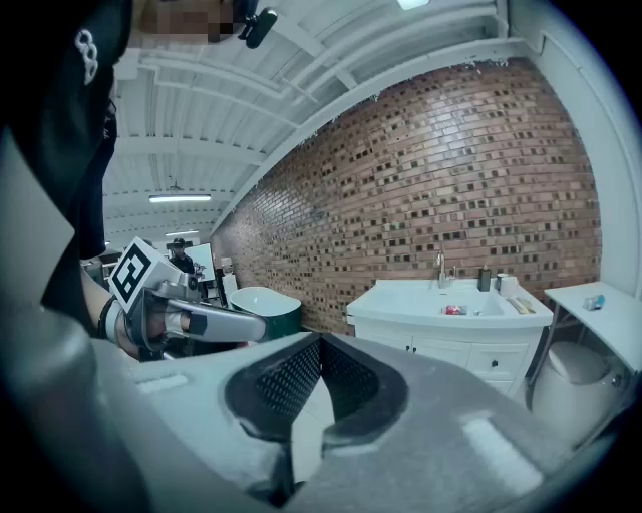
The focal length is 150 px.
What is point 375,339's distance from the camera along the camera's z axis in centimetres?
78.8

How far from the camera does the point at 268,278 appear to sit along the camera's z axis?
7.887 ft

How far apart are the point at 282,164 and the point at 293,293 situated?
174.2 centimetres

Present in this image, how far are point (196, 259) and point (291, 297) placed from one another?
255.9 cm

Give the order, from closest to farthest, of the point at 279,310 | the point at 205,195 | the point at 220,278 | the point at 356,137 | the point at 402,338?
the point at 402,338 < the point at 356,137 < the point at 279,310 < the point at 205,195 < the point at 220,278

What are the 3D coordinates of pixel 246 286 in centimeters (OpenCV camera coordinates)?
(-170.9, 66.6, 313.5)

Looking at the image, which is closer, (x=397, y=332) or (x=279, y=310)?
(x=397, y=332)

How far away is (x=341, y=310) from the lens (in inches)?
59.49

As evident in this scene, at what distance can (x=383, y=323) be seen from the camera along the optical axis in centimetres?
74.7

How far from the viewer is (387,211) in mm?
1092

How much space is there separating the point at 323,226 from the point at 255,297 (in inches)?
61.14

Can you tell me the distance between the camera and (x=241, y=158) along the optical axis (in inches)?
74.70

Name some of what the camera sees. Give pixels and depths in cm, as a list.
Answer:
- cabinet [452, 351]: 51.0 cm

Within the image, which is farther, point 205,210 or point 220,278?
point 205,210

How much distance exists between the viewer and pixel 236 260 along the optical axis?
3.344 metres

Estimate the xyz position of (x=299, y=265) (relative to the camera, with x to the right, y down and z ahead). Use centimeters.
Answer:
(-29.1, 10.9, 184.1)

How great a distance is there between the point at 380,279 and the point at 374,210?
0.559 m

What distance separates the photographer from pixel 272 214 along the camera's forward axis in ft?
6.832
